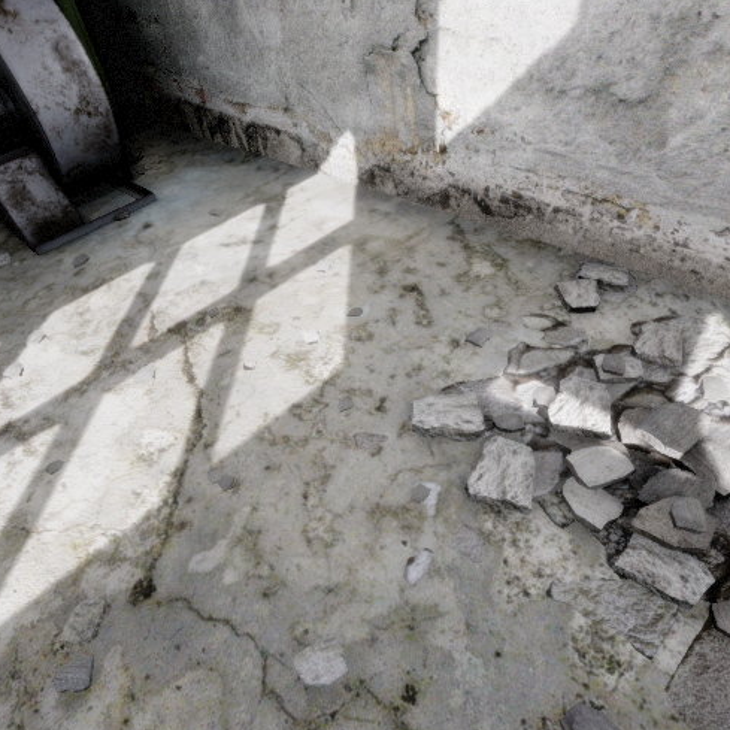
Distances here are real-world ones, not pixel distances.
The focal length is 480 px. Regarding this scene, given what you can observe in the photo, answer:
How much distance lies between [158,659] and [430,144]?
4.03 metres

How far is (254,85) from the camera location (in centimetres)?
530

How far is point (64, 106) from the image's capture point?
418 centimetres

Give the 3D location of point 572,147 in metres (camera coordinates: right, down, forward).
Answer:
(1.33, -1.40, 3.37)

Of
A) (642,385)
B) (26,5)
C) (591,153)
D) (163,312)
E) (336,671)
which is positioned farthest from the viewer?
(26,5)

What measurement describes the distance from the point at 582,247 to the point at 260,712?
139 inches

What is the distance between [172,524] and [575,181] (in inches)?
132

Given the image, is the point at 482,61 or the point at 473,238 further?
the point at 473,238

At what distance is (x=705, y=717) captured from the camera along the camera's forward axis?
162cm

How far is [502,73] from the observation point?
3.43 m

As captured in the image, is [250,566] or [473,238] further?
[473,238]

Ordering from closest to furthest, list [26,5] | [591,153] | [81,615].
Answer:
[81,615] → [591,153] → [26,5]

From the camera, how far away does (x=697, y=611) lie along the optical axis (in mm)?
1873

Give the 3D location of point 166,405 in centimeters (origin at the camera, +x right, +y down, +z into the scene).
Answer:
(-127, 26, 293)

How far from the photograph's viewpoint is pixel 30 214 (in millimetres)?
4617

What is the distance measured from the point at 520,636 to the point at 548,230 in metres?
2.93

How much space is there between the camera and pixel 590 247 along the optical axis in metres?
3.64

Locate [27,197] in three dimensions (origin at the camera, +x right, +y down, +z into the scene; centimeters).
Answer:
(-333, -163, 458)

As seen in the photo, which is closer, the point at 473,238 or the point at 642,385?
the point at 642,385

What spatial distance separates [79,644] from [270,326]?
2.21m

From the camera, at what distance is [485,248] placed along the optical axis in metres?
3.89

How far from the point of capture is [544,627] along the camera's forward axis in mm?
1857

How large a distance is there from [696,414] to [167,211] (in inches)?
193
